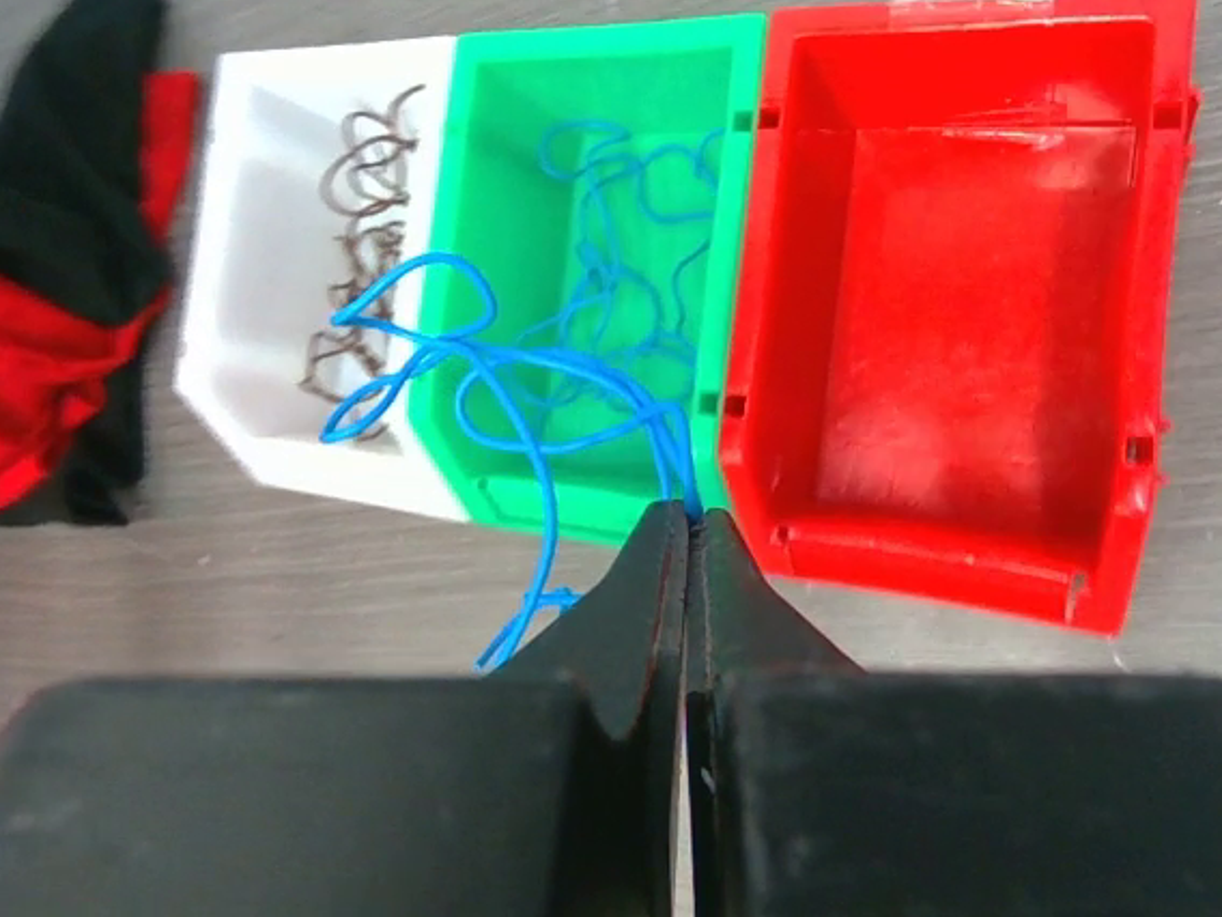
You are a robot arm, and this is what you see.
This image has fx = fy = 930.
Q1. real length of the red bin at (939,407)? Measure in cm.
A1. Roughly 17.5 cm

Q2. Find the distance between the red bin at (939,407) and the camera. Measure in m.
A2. Roughly 0.335 m

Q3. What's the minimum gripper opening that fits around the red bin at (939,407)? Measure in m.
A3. Roughly 0.117 m

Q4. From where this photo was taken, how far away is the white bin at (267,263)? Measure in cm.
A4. Roughly 40.3 cm

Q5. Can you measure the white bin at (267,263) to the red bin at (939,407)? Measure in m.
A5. Roughly 0.290 m

